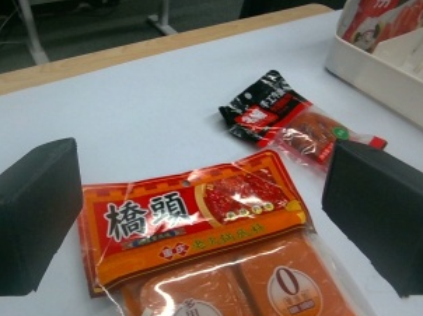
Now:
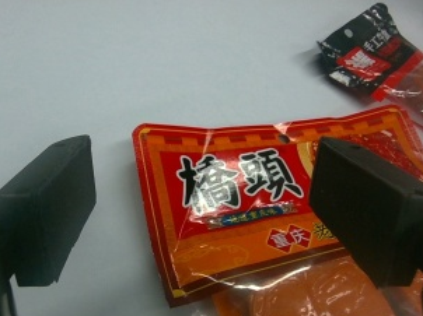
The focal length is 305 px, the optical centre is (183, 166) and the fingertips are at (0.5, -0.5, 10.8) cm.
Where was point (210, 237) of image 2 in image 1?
[123, 254]
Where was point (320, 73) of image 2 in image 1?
[225, 129]
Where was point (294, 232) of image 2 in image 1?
[178, 247]
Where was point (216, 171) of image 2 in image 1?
[132, 211]
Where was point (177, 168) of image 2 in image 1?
[104, 212]
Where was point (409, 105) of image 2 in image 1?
[292, 146]
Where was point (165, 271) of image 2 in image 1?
[91, 278]
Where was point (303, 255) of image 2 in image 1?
[180, 260]
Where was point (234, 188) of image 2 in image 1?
[144, 221]
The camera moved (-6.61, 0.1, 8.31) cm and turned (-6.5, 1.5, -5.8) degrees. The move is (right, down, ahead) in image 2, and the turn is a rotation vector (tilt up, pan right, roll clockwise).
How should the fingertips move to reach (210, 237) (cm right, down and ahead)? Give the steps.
In image 1: (123, 254)
Lens distortion: small
Without the rotation = (123, 254) rotated by (6.5, -1.5, 5.8) degrees = (110, 211)
Parallax in x = 110 - 210 = -100 px
Pixels from centre = 110 - 183 = -73 px
Depth = (focal length · move right - pixels from centre · move ahead) / parallax = (305 · (-6.61) - (-73) · 8.31) / (-100) = (-2016.05 - (-606.63)) / (-100) = -1409.42 / (-100) = 14.1 cm
Right of the camera = (x - centre x) · depth / focal length = (210 - 183) · 14.1 / 305 = 1.2 cm
Down from the camera = (y - centre y) · depth / focal length = (237 - 166) · 14.1 / 305 = 3.3 cm
Offset = (right, down, depth) - fingertips = (1.2, 3.3, 14.1) - (0.5, -0.5, 10.8) = (0.7, 3.8, 3.3) cm
Is that point where the fingertips would close? no
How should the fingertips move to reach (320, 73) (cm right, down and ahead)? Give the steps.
In image 1: (225, 129)
Lens distortion: small
Without the rotation = (225, 129) rotated by (6.5, -1.5, 5.8) degrees = (223, 98)
Parallax in x = 223 - 320 = -97 px
Pixels from centre = 223 - 183 = 40 px
Depth = (focal length · move right - pixels from centre · move ahead) / parallax = (305 · (-6.61) - 40 · 8.31) / (-97) = (-2016.05 - 332.4) / (-97) = -2348.45 / (-97) = 24.2 cm
Right of the camera = (x - centre x) · depth / focal length = (320 - 183) · 24.2 / 305 = 10.9 cm
Down from the camera = (y - centre y) · depth / focal length = (73 - 166) · 24.2 / 305 = -7.4 cm
Offset = (right, down, depth) - fingertips = (10.9, -7.4, 24.2) - (0.5, -0.5, 10.8) = (10.4, -6.9, 13.4) cm
Is that point where the fingertips would close? no
